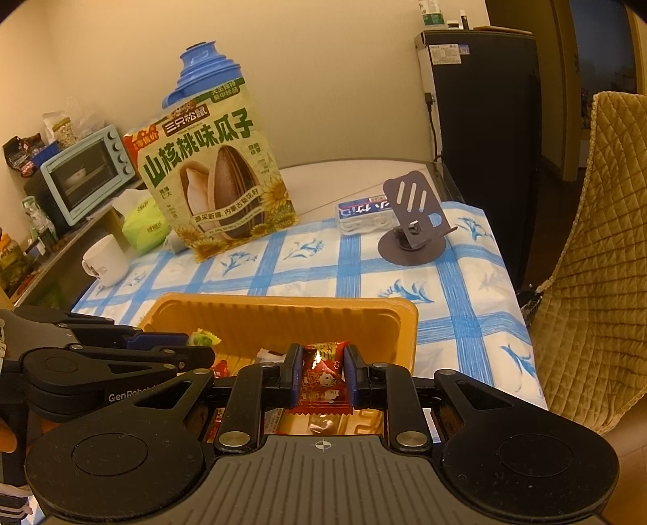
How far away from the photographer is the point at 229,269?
0.44 m

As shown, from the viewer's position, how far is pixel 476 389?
0.247 ft

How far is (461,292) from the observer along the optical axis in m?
0.29

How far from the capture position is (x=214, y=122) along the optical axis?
0.36m

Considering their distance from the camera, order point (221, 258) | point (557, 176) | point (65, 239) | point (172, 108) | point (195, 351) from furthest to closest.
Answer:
point (557, 176) → point (65, 239) → point (221, 258) → point (172, 108) → point (195, 351)

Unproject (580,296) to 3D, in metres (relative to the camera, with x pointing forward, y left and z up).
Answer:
(0.517, -0.601, -0.039)

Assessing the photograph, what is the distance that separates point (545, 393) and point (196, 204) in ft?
2.39

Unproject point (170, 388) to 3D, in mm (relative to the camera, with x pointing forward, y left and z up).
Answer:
(77, 45, -32)

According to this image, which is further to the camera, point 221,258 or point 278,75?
point 278,75

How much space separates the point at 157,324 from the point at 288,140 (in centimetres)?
94.1

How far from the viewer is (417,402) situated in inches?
2.82

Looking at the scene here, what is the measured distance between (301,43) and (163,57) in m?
0.57

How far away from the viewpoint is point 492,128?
0.60 m

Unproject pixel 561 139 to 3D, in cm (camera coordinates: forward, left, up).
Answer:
(165.4, -189.1, 111.5)

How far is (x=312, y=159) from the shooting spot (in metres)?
1.09

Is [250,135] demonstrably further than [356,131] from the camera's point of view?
No

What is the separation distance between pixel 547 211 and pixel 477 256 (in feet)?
6.00

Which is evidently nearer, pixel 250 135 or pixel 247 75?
pixel 250 135

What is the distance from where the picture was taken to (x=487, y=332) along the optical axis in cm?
24.9

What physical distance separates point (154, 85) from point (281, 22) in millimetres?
594

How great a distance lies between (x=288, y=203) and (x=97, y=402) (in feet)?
1.38

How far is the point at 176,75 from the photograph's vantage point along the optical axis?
894 millimetres

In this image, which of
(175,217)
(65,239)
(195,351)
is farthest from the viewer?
(65,239)
